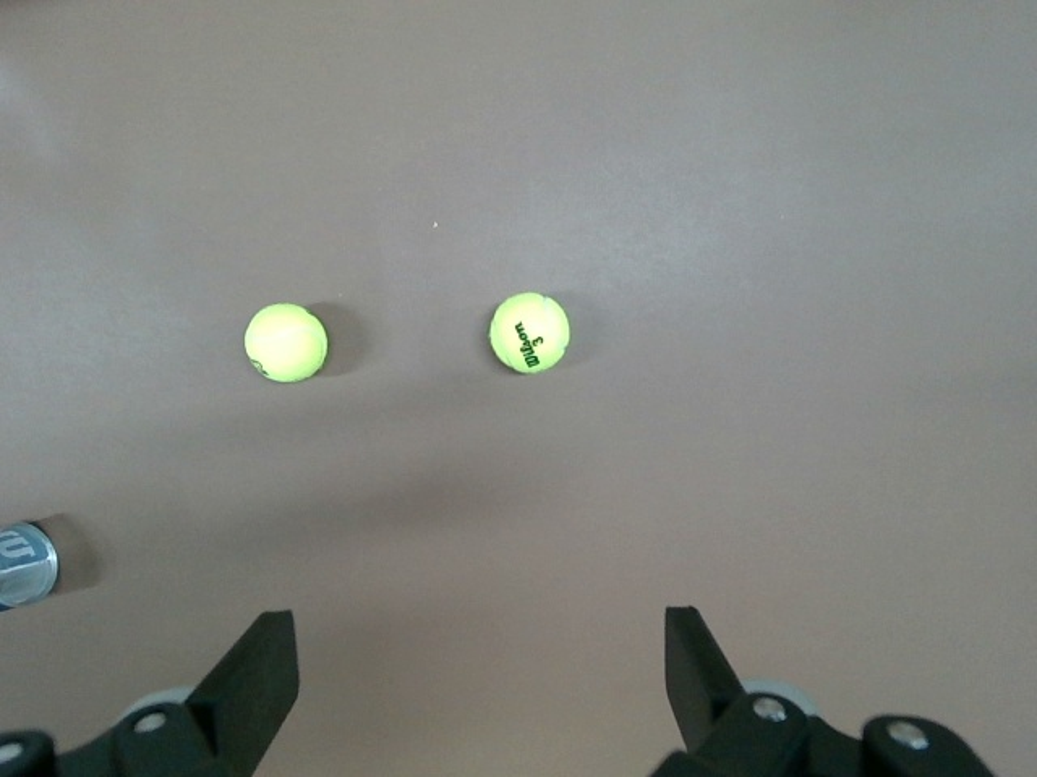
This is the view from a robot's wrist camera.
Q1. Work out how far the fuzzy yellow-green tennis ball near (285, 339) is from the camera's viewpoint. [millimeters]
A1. ~517 millimeters

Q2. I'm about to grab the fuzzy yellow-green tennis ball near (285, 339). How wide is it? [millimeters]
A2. ~65 millimeters

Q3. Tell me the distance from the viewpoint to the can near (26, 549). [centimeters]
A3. ~55.9 centimeters

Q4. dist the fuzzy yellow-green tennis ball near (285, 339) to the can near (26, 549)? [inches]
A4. ~12.4 inches

